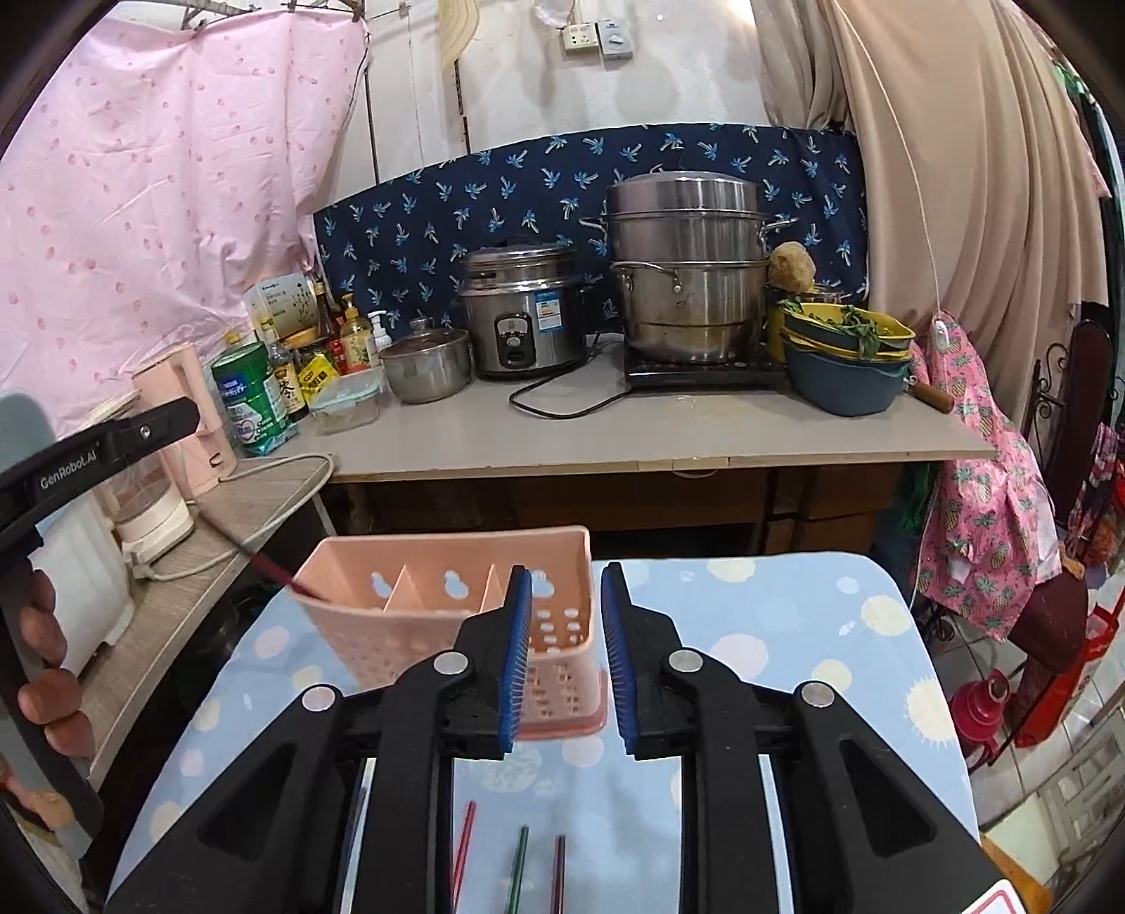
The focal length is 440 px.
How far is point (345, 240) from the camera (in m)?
0.973
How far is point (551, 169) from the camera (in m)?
0.835
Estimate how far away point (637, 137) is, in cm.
77.0
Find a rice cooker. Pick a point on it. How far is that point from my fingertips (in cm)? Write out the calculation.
Where the fingertips would meet: at (569, 592), depth ≈ 12.9 cm
Rice cooker: at (521, 293), depth ≈ 74.7 cm
Forward = object depth - fingertip depth = 74.7 - 12.9 = 61.8 cm
Right of the fingertips ≈ -8.2 cm
Down from the fingertips ≈ -36.3 cm
Total distance = sqrt(forward^2 + right^2 + down^2) = sqrt(61.8^2 + (-8.2)^2 + (-36.3)^2) = 72.1 cm
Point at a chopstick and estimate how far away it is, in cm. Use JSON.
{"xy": [470, 810], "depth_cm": 22.1}
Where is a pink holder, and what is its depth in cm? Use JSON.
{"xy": [408, 578], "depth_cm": 27.5}
